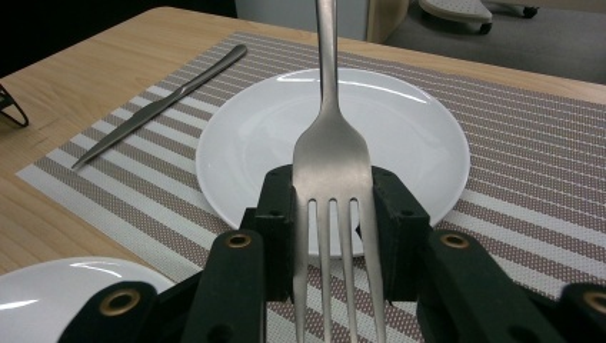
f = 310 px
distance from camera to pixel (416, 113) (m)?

About 0.258 m

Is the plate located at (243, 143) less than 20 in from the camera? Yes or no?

Yes

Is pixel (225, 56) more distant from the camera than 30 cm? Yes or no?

Yes

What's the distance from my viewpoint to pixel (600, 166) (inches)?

About 8.8 in

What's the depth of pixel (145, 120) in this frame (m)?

About 0.290 m

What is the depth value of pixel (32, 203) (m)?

About 0.235 m

